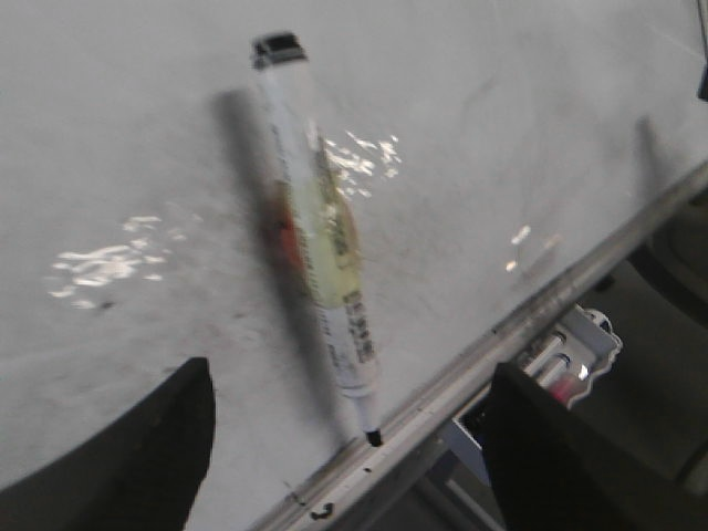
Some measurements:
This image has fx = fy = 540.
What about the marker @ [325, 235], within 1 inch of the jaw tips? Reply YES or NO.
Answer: NO.
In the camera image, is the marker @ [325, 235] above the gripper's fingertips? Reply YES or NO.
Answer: YES.
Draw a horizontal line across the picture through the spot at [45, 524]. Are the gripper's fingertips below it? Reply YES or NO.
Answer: NO.
